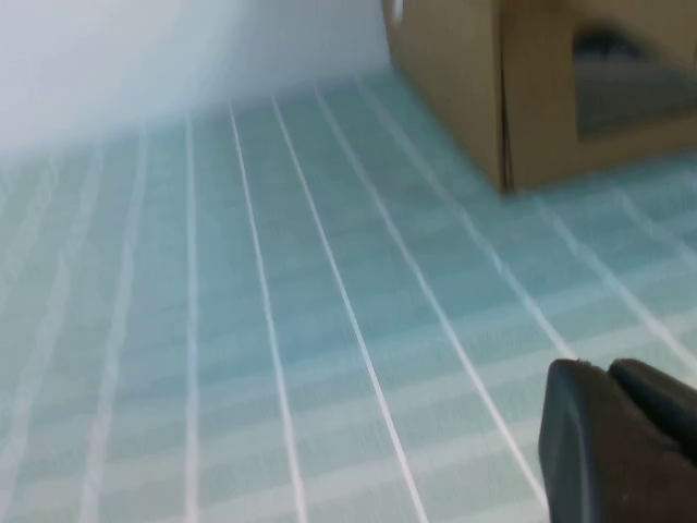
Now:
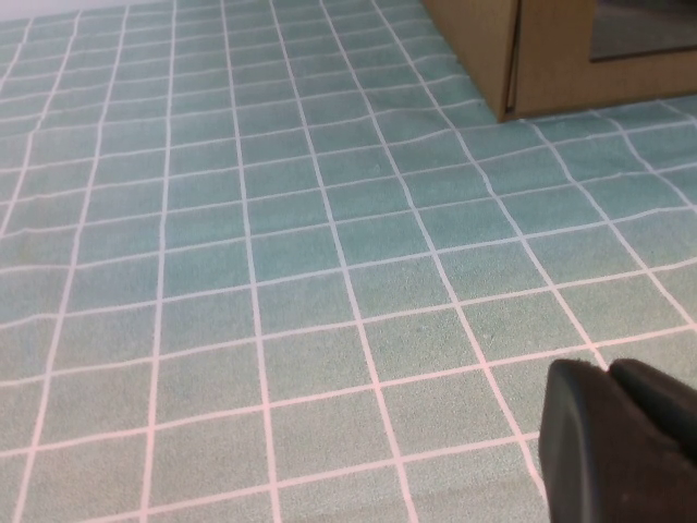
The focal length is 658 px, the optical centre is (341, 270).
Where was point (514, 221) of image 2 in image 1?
[523, 289]
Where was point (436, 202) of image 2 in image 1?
[446, 276]
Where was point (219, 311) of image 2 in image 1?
[246, 402]
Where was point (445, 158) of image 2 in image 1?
[452, 234]
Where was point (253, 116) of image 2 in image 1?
[268, 212]
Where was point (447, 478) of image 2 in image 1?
out of view
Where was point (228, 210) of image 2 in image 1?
[249, 304]
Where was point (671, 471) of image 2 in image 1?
on the gripper
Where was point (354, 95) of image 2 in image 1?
[361, 183]
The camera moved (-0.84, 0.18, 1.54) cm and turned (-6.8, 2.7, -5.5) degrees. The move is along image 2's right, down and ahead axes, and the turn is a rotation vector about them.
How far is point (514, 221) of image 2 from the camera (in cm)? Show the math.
Same point in image 1: (523, 289)
Lens distortion: small
With the camera's turn undone = (523, 289) rotated by (6.8, -2.7, 5.5) degrees = (491, 227)
Parallax in x = 491 - 514 = -23 px
Pixels from centre = 491 - 341 = 150 px
Depth = (focal length · move right - pixels from centre · move ahead) / parallax = (658 · (-0.84) - 150 · 1.54) / (-23) = (-552.72 - 231) / (-23) = -783.72 / (-23) = 34.1 cm
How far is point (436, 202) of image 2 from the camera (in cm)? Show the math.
Same point in image 1: (446, 276)
Lens distortion: small
With the camera's turn undone = (446, 276) rotated by (6.8, -2.7, 5.5) degrees = (418, 207)
Parallax in x = 418 - 436 = -18 px
Pixels from centre = 418 - 341 = 77 px
Depth = (focal length · move right - pixels from centre · move ahead) / parallax = (658 · (-0.84) - 77 · 1.54) / (-18) = (-552.72 - 118.58) / (-18) = -671.3 / (-18) = 37.3 cm
